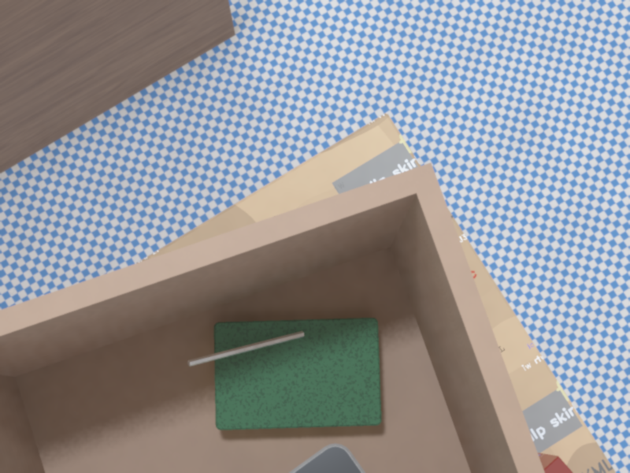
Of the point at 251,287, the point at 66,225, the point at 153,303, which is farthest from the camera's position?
the point at 66,225

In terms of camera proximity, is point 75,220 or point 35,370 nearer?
point 35,370

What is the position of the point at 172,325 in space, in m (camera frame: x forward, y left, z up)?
(0.872, 0.099, -0.061)

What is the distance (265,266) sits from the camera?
75.1cm

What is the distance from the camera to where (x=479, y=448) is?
76.7cm

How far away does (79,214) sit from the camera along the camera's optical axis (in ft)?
5.12

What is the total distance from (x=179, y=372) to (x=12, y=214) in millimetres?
756

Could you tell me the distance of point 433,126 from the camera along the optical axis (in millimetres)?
1577

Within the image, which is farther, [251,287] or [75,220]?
[75,220]

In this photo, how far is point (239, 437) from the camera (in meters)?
0.86

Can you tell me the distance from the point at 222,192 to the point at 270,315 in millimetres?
704

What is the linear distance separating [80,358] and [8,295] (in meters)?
0.71

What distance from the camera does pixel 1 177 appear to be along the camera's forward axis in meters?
1.56

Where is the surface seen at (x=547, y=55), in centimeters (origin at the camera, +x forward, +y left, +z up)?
(159.0, -29.4, 22.8)

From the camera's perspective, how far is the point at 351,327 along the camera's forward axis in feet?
2.77

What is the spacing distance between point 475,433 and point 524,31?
928 millimetres

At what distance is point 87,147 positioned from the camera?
5.154ft
